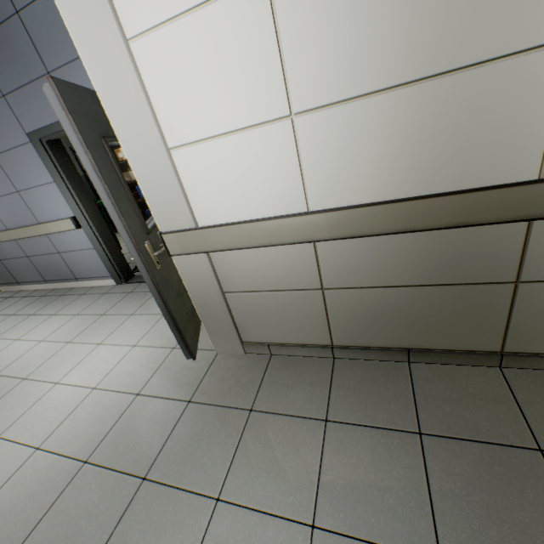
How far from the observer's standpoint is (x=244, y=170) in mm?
1502

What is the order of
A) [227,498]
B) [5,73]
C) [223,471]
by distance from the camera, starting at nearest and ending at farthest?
[227,498] → [223,471] → [5,73]

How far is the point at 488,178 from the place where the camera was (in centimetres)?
121

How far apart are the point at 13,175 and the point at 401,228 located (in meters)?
4.96

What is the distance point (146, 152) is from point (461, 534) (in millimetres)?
2351

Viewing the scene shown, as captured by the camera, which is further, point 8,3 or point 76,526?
point 8,3

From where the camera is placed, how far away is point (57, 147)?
11.2 feet

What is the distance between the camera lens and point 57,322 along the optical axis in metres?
3.64

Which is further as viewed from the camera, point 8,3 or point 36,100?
point 36,100

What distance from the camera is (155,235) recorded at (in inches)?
86.0

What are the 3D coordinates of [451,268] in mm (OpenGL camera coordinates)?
(963, 20, -1457)

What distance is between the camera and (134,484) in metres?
1.58

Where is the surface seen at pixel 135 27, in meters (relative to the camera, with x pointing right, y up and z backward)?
(-0.65, 1.16, -1.29)

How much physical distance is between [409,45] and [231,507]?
2213mm

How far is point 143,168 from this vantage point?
1638mm

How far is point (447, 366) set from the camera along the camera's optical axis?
1.75 meters

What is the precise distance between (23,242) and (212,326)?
433 cm

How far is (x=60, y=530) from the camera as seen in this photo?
4.78 feet

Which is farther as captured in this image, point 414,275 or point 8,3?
point 8,3

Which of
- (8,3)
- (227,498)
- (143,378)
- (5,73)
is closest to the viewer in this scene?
(227,498)

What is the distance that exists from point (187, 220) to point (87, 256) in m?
3.33

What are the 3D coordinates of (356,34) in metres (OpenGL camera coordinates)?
(0.34, 0.95, -1.08)

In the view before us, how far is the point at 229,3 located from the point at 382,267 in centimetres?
144
